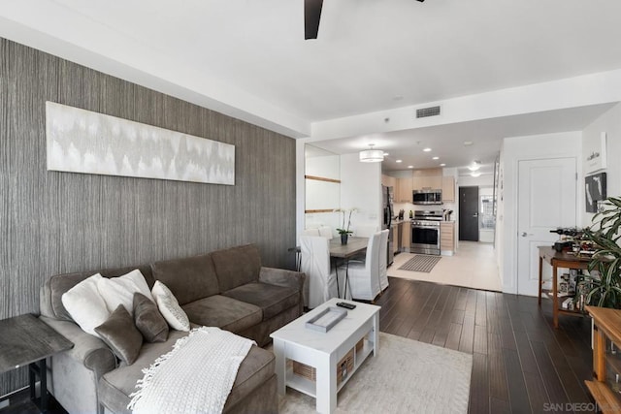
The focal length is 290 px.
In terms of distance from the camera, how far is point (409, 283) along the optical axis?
16.3ft

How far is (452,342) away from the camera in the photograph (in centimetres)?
288

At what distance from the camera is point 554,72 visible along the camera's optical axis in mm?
2912

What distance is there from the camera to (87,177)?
2.35 m

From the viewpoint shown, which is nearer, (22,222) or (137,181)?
(22,222)

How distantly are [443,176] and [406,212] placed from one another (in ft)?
4.76

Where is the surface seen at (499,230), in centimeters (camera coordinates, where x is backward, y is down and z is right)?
(-588, 47, 381)

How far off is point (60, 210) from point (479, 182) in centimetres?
1075

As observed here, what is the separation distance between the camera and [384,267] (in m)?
4.67

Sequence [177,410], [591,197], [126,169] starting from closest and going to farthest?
[177,410]
[126,169]
[591,197]

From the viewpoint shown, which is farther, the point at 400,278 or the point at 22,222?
the point at 400,278

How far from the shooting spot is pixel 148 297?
7.07ft

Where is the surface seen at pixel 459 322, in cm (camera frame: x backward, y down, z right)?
(-338, 134, 173)

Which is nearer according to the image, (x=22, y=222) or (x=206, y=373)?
(x=206, y=373)

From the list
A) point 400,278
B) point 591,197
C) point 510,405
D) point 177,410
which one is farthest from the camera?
point 400,278

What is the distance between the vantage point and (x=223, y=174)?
3484mm

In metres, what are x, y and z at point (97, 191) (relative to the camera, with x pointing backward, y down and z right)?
(-2.41, -0.13, -1.76)

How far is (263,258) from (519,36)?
11.9 feet

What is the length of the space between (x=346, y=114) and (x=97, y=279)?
3.60 metres

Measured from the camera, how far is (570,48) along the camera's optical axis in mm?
2479

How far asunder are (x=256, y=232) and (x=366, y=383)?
7.72 feet

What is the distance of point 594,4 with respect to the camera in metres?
1.93

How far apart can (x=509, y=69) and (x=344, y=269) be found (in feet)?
9.87
